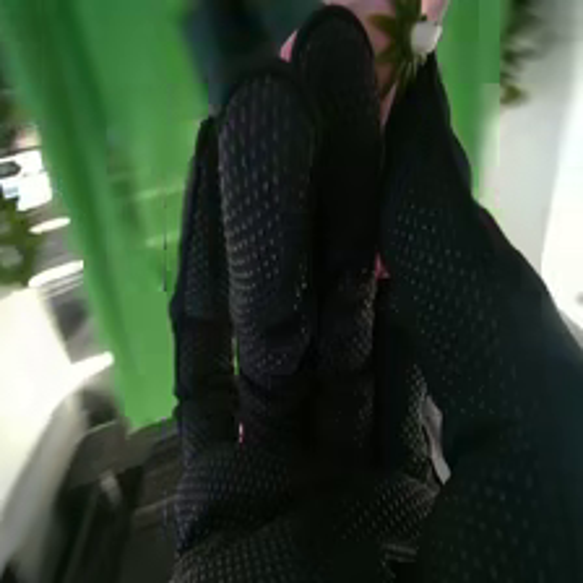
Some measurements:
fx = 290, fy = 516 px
Prompt: Depth-wise, which is further back, the surface at 157,29 or the surface at 139,292?
Response: The surface at 139,292.

Prompt: Find the distance between the surface at 74,219 and the camera. In centimetres, please.
Response: 116.2 cm.

Prompt: depth of the surface at 63,128
In centimetres, please.
Response: 108.3 cm.

Prompt: So how far away from us is the surface at 97,40 in this picture in centimetres?
Response: 105.9 cm.

Prompt: If I'm looking through this camera, how far away is the surface at 451,68 in centimetres?
Response: 112.2 cm.

Prompt: Distance of the surface at 100,219 from the lens in centimetres?
Response: 118.9 cm.

